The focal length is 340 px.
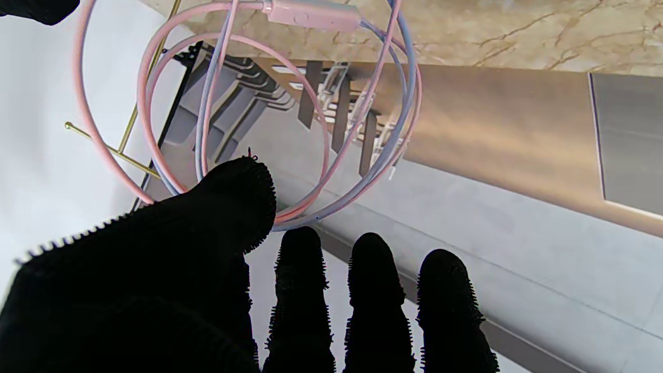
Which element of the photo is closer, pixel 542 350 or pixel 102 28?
pixel 542 350

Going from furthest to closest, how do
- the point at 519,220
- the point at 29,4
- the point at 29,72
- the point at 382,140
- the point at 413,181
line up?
1. the point at 29,72
2. the point at 382,140
3. the point at 413,181
4. the point at 519,220
5. the point at 29,4

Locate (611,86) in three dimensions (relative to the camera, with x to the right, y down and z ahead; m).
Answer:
(0.287, -0.104, 0.378)

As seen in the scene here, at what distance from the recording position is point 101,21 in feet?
4.034

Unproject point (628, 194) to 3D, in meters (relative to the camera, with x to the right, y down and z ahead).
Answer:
(0.289, 0.008, 0.358)

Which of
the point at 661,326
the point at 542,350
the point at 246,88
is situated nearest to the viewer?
the point at 661,326

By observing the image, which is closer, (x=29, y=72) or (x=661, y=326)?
(x=661, y=326)

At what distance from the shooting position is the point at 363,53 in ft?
1.754

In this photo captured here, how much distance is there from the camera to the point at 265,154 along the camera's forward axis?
762 millimetres

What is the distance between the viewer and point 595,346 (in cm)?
34.8

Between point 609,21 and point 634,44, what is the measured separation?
3.7cm

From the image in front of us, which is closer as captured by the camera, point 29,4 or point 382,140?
point 29,4

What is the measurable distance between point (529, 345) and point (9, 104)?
1.640 meters

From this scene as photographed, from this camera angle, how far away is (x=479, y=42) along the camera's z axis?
38.7 cm

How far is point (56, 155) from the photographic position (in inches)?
50.84

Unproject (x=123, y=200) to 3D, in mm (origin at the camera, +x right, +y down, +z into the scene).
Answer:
(-963, 62, 1514)

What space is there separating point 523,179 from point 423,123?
15.2 cm

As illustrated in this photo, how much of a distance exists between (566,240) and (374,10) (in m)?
0.325

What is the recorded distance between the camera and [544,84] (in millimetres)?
417

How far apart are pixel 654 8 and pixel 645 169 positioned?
0.163 m

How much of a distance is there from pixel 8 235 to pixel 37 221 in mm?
107

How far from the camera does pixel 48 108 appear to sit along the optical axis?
1.225 m

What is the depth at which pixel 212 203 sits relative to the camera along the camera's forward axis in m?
0.073
